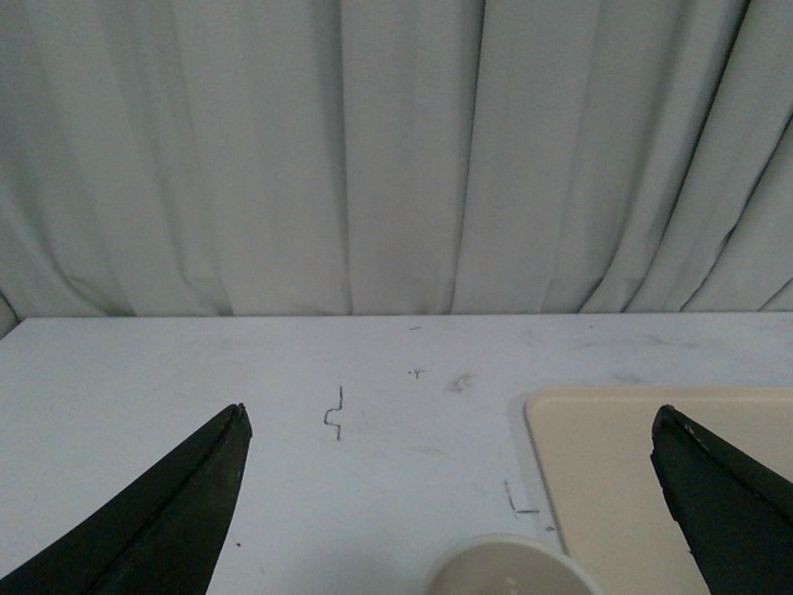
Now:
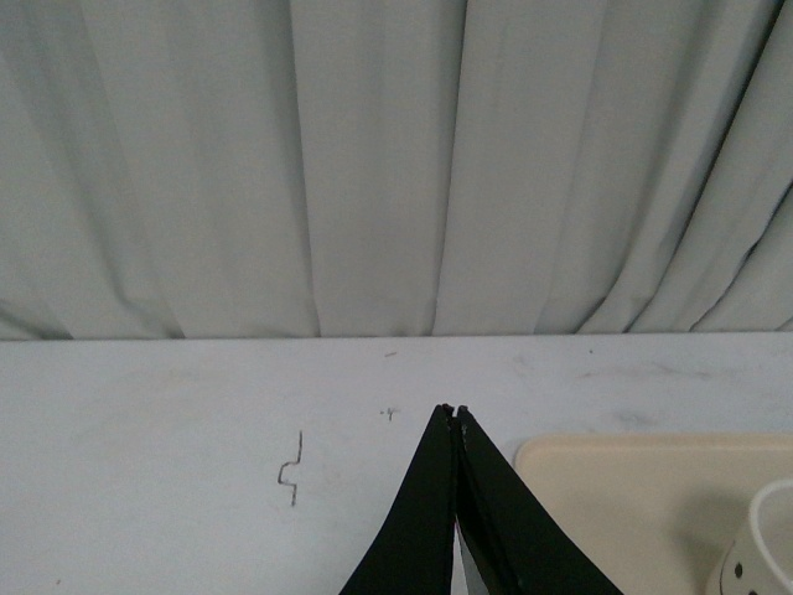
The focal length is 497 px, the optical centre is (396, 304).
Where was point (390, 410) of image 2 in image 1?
[417, 371]
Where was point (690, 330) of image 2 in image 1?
[680, 310]
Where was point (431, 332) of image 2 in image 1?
[450, 311]
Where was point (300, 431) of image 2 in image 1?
[340, 386]
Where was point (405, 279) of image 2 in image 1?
[429, 260]
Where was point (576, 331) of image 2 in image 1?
[578, 311]
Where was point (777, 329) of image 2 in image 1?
[758, 309]
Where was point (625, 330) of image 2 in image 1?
[622, 310]
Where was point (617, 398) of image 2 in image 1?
[614, 363]
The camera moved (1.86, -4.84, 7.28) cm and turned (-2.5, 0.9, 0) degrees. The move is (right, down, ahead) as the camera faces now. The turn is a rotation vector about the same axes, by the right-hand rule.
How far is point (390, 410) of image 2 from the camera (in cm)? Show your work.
Same point in image 1: (417, 371)
Lens distortion: small
With the camera's turn undone = (417, 371) rotated by (2.5, -0.9, 0) degrees = (409, 349)
Disparity in y = 349 - 410 = -61 px
Pixels from centre = 349 - 304 = 45 px
Depth = (focal length * move down - pixels from centre * move ahead) / disparity = (497 * (-4.84) - 45 * 7.28) / (-61) = (-2405.48 - 327.6) / (-61) = -2733.08 / (-61) = 44.8 cm
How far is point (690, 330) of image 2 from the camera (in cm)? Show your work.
Same point in image 1: (680, 310)
Lens distortion: small
With the camera's turn undone = (680, 310) rotated by (2.5, -0.9, 0) degrees = (670, 288)
Disparity in y = 288 - 330 = -42 px
Pixels from centre = 288 - 304 = -16 px
Depth = (focal length * move down - pixels from centre * move ahead) / disparity = (497 * (-4.84) - (-16) * 7.28) / (-42) = (-2405.48 - (-116.48)) / (-42) = -2289 / (-42) = 54.5 cm
